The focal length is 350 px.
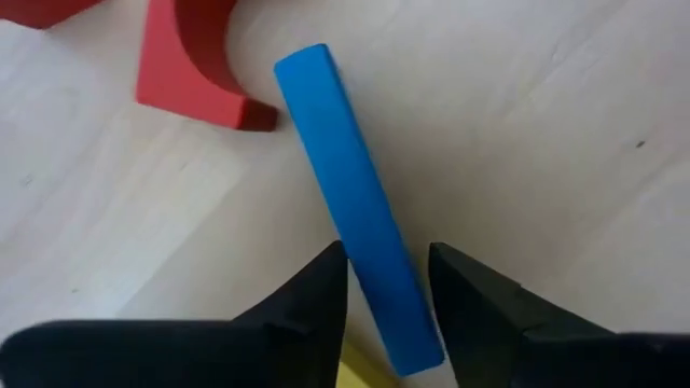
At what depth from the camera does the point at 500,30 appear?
11.0 cm

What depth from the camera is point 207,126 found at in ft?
0.395

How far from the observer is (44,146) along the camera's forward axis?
0.125 meters

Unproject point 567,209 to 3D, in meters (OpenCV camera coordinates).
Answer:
(0.074, 0.004, 0.117)

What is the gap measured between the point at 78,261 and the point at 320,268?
0.353ft

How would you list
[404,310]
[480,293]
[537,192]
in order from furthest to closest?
[537,192]
[404,310]
[480,293]

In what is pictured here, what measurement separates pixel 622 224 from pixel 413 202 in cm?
7.1

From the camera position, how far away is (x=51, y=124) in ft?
0.405

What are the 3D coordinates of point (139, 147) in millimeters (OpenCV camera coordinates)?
(-74, -18, 123)

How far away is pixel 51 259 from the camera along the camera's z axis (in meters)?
0.132

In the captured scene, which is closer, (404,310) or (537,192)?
(404,310)

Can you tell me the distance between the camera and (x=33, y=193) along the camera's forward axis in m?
0.128

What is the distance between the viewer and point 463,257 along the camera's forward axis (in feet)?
0.301

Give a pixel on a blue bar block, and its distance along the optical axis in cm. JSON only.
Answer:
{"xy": [350, 184], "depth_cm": 9.0}

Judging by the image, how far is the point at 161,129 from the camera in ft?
0.398

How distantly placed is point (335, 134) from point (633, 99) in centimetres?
9.8

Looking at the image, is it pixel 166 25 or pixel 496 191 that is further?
pixel 496 191

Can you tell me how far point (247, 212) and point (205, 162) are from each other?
0.023 m

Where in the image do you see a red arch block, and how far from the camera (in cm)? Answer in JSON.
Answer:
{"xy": [190, 65], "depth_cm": 8.8}
